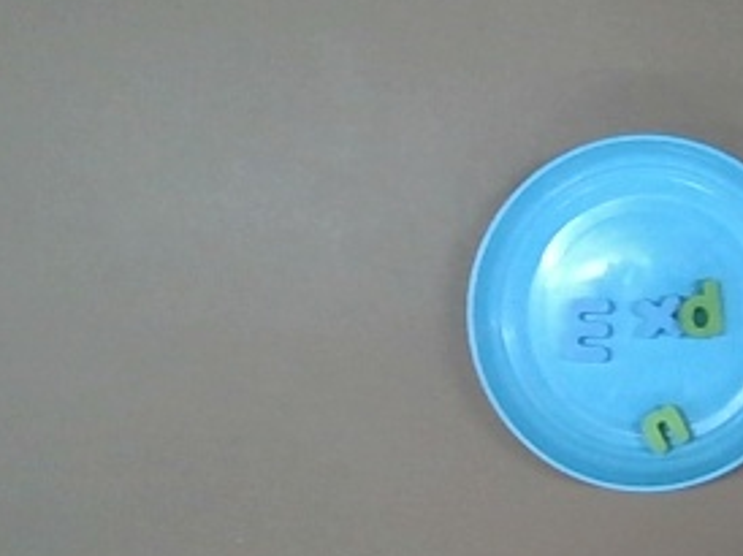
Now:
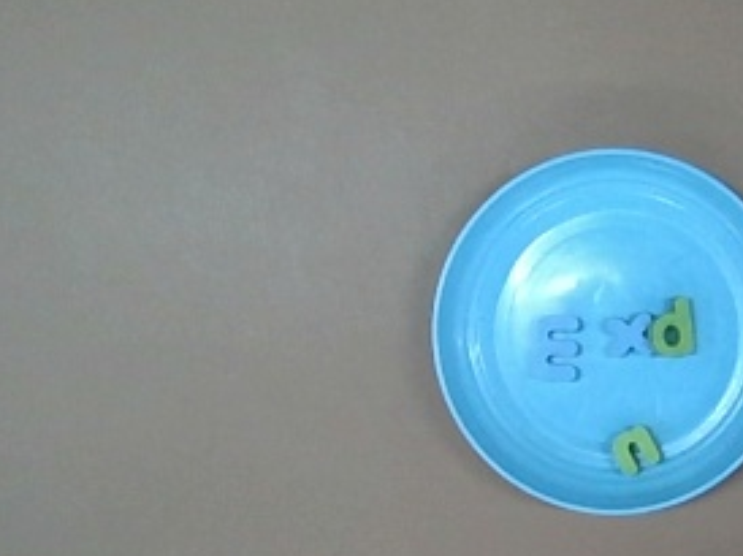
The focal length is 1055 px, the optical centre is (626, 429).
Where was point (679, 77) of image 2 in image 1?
[707, 64]
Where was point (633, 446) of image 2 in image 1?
[662, 425]
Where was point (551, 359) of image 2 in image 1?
[583, 340]
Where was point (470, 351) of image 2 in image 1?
[504, 333]
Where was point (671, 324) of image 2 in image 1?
[699, 305]
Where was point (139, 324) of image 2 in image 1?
[186, 307]
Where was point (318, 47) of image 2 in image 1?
[357, 38]
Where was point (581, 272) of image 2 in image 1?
[612, 256]
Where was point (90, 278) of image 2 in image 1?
[139, 263]
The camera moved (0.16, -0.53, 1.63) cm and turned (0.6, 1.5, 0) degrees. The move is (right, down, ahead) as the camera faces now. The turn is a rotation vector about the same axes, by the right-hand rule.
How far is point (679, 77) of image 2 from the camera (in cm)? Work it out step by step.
Same point in image 1: (707, 64)
Lens distortion: small
With the camera's turn undone = (707, 64) rotated by (-0.6, -1.5, 0) degrees = (679, 77)
Disparity in x = 679 − 679 = 0 px, too small to triangulate
Estimated depth ≈ 58.1 cm
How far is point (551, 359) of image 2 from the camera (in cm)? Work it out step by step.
Same point in image 1: (583, 340)
Lens distortion: small
With the camera's turn undone = (583, 340) rotated by (-0.6, -1.5, 0) degrees = (555, 351)
Disparity in y = 351 − 359 = -8 px, too small to triangulate
Estimated depth ≈ 59.3 cm
